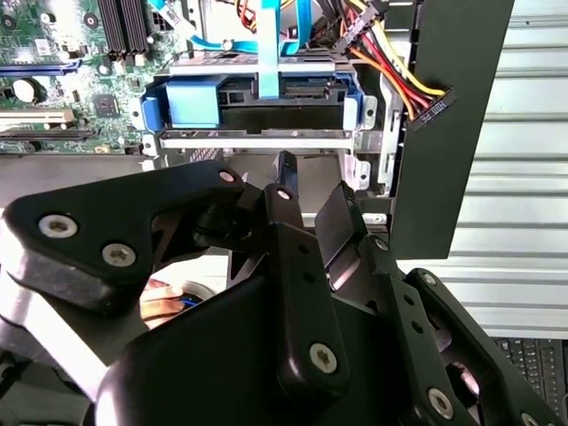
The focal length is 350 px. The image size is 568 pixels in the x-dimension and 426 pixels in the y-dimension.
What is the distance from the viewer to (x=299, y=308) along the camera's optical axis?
2.91 inches

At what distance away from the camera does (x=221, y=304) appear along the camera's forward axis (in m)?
0.074

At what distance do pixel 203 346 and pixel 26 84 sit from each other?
0.374 metres

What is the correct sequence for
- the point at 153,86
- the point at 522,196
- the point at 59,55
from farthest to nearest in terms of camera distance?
the point at 522,196 → the point at 59,55 → the point at 153,86

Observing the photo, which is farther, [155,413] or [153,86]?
[153,86]

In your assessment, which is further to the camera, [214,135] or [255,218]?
[214,135]

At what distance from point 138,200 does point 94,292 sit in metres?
0.026

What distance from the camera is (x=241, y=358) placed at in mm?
66

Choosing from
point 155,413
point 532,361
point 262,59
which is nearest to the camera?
point 155,413

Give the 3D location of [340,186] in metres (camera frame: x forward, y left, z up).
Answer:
(0.157, -0.026, 0.011)

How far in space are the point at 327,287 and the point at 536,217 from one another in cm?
39.6

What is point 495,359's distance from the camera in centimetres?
9.2

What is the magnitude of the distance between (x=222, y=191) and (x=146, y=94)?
113mm

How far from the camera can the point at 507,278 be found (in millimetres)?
419

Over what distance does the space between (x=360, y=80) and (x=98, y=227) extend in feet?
0.525

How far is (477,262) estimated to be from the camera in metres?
0.413

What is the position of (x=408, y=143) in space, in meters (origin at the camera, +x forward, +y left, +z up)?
(0.171, -0.061, 0.033)

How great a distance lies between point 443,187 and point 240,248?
0.121 meters

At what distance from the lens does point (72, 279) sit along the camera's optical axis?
62 millimetres

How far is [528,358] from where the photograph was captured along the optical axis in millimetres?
586

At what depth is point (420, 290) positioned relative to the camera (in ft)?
0.376

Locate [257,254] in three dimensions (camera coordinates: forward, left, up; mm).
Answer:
(107, 8, -13)

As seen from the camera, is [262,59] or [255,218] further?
[262,59]
